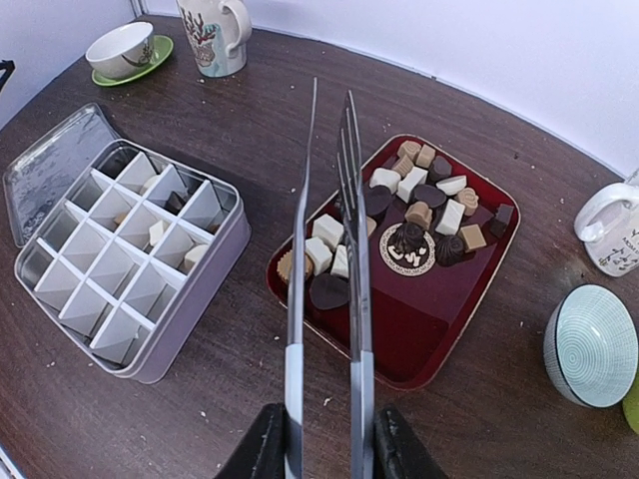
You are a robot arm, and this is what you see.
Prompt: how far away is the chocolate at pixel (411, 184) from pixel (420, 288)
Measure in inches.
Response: 4.1

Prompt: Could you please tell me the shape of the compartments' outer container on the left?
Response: Rectangular with rounded corners

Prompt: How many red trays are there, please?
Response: There is one red tray.

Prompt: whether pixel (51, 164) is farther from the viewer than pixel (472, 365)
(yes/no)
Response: Yes

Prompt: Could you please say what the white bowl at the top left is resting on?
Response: The white bowl is on a green saucer.

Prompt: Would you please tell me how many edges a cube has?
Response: Twelve edges

